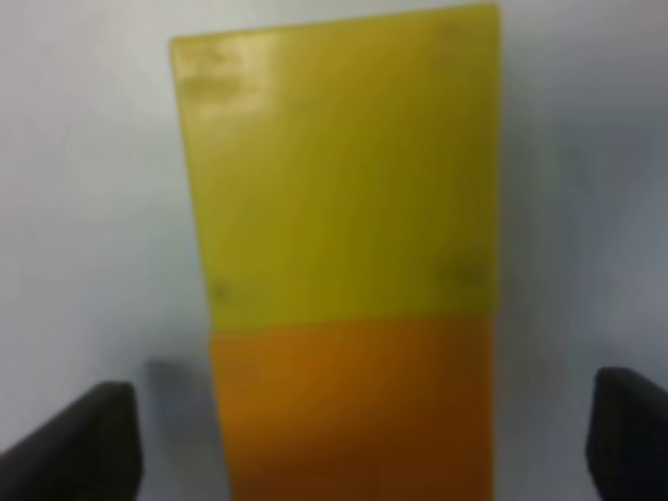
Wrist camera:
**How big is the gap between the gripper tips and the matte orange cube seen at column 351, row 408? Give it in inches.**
0.7 in

